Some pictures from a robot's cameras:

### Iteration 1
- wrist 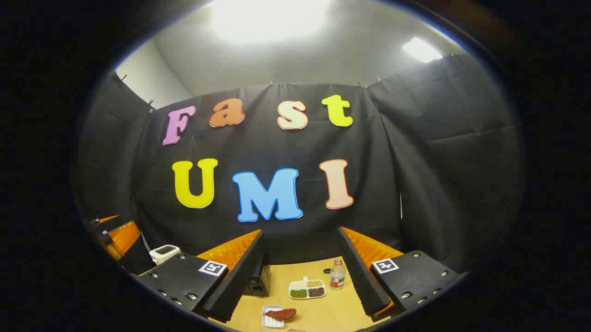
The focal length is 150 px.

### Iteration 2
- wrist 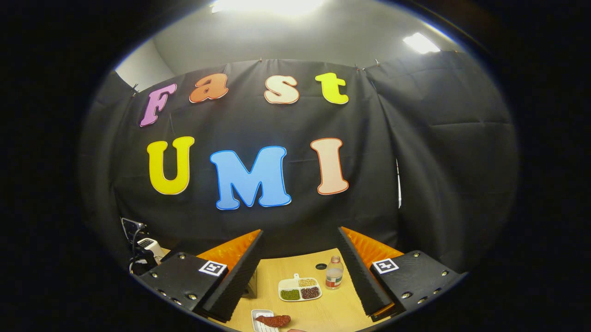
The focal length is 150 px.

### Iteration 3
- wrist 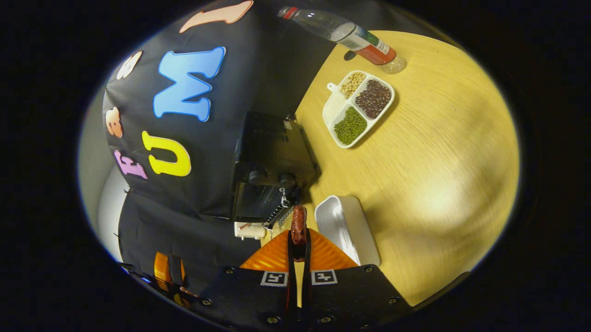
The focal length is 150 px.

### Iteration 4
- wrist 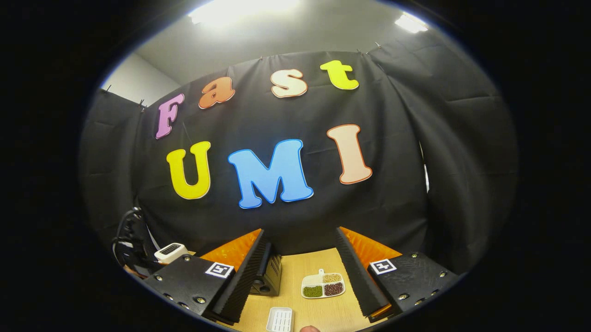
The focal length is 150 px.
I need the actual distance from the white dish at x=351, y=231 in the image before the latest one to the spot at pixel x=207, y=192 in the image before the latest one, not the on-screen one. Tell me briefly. Roughly 89.0cm.
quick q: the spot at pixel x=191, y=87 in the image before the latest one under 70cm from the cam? yes
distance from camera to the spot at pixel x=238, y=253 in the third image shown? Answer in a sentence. The spot at pixel x=238, y=253 in the third image shown sits about 111.9cm away.
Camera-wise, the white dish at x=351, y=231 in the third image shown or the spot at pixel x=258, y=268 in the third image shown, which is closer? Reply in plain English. The spot at pixel x=258, y=268 in the third image shown, by the look of it.
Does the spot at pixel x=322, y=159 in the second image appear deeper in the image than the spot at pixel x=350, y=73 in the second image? no
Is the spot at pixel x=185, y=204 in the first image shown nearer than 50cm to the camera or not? no
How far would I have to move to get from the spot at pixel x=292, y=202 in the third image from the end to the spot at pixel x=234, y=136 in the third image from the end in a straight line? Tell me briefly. ~43.8cm
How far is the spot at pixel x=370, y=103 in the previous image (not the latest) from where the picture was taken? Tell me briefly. Around 19.9cm.
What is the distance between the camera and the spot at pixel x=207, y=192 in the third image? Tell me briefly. 79.3cm.
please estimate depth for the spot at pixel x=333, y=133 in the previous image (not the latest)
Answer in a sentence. It's roughly 28.0cm from the lens.
